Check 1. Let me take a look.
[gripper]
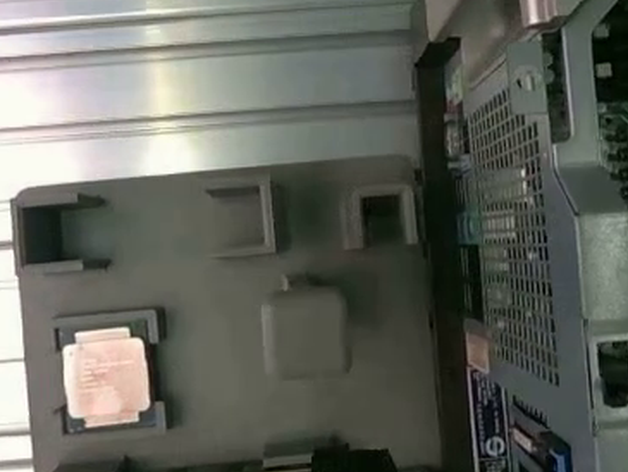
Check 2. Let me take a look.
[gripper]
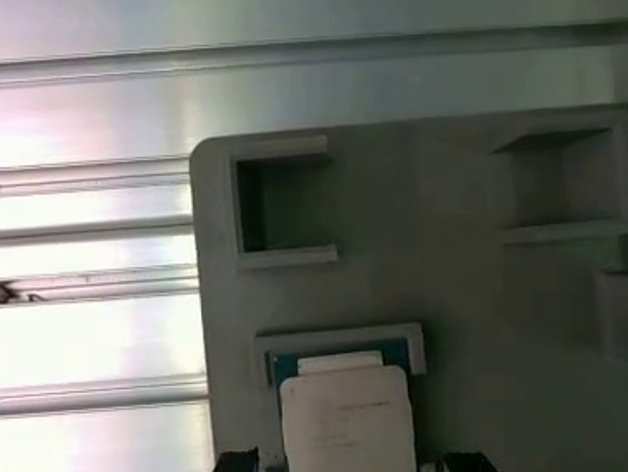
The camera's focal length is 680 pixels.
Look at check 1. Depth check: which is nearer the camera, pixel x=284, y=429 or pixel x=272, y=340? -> Pixel x=272, y=340
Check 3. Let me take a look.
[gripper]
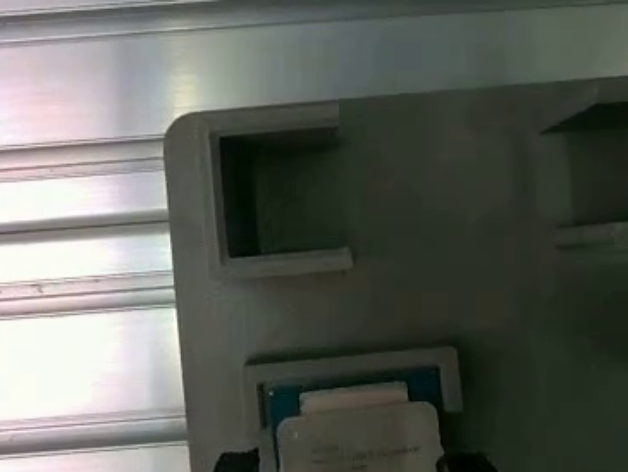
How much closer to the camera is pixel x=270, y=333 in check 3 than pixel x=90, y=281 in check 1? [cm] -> 17.2 centimetres
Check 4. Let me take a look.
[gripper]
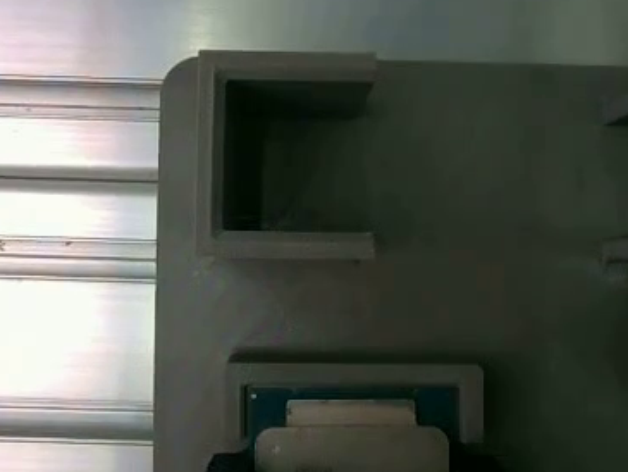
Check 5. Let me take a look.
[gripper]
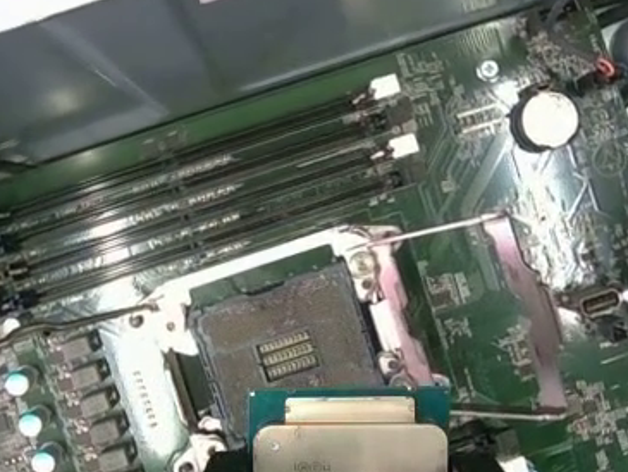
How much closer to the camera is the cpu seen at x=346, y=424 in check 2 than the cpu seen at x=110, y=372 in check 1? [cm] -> 12.2 centimetres
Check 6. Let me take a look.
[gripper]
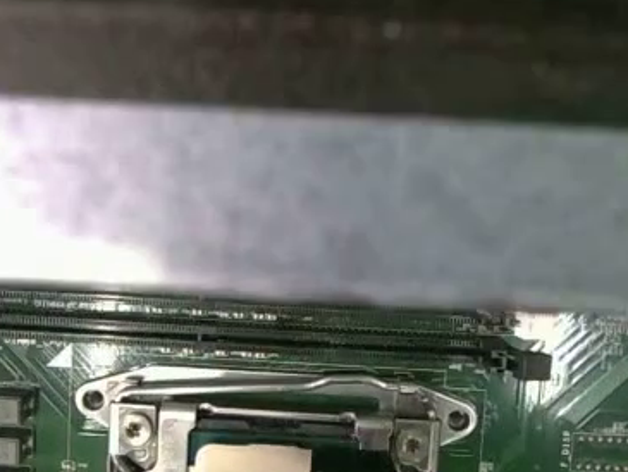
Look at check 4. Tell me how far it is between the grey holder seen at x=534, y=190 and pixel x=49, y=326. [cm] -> 12.3 centimetres
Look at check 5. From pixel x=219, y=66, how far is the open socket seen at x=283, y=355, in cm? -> 10.6 centimetres
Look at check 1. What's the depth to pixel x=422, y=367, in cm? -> 37.0 centimetres
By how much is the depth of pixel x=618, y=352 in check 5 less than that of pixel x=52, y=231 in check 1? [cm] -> 10.5 centimetres
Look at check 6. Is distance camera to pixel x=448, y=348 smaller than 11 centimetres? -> No
